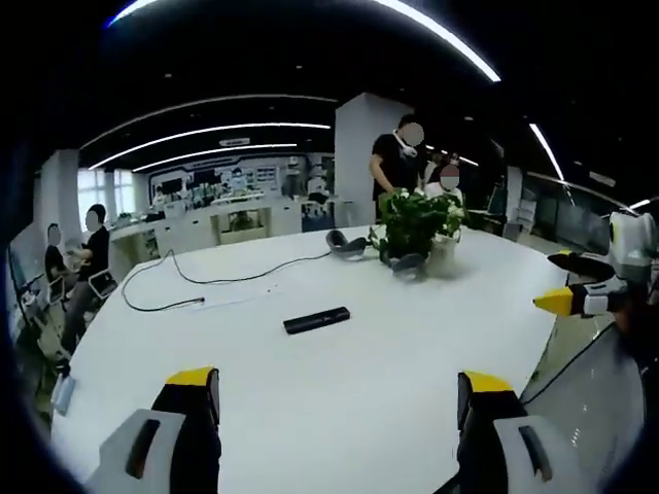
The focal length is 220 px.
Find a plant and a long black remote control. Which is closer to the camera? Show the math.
Plant: pixel (415, 216), depth ≈ 67.7 cm
Long black remote control: pixel (307, 323), depth ≈ 45.0 cm
Comparison: 45.0 < 67.7
Closer: long black remote control
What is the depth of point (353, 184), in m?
3.091
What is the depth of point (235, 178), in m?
3.425
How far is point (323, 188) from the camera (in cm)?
328.5
